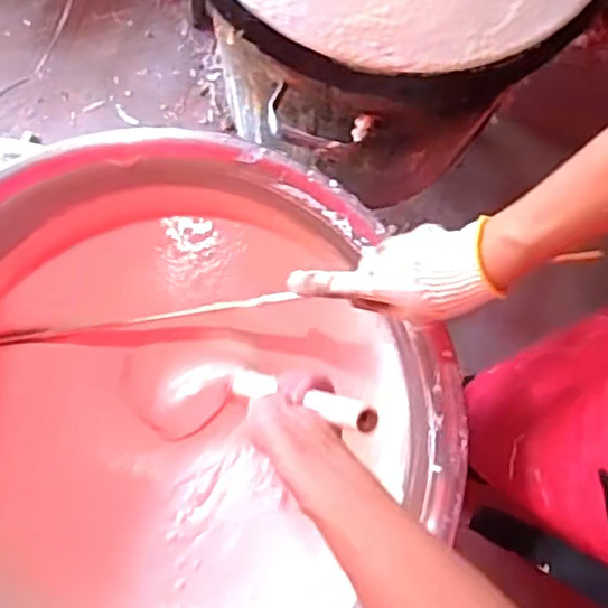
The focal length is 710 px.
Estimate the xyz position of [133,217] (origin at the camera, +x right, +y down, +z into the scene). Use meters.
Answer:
(-0.171, -0.090, 0.707)

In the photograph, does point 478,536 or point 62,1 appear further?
point 62,1

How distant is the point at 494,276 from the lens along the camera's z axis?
1.699ft

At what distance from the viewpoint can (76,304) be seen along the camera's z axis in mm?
718

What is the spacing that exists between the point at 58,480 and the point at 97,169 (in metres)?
0.318

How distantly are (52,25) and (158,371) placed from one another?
986mm

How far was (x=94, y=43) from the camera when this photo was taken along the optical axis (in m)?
1.385

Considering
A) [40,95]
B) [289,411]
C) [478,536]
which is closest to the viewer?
[289,411]

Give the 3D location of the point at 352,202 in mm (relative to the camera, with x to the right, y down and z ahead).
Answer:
(44, -96, 640)

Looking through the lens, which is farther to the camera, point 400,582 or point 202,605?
point 202,605

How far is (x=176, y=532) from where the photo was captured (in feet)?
2.344

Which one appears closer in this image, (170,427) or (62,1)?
(170,427)

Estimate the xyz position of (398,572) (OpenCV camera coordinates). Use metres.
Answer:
(0.053, 0.146, 0.417)

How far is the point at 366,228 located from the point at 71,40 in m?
1.023

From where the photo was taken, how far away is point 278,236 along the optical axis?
2.423 feet

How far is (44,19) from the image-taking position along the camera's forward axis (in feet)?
4.534

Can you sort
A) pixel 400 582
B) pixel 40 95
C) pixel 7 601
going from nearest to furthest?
pixel 400 582 → pixel 7 601 → pixel 40 95

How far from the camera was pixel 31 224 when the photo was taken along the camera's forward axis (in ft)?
2.148

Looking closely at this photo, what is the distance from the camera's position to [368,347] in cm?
73.1

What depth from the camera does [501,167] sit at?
5.068 ft

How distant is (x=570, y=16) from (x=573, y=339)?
1.162ft

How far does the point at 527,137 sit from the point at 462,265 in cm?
110.2

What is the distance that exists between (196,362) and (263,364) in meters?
0.067
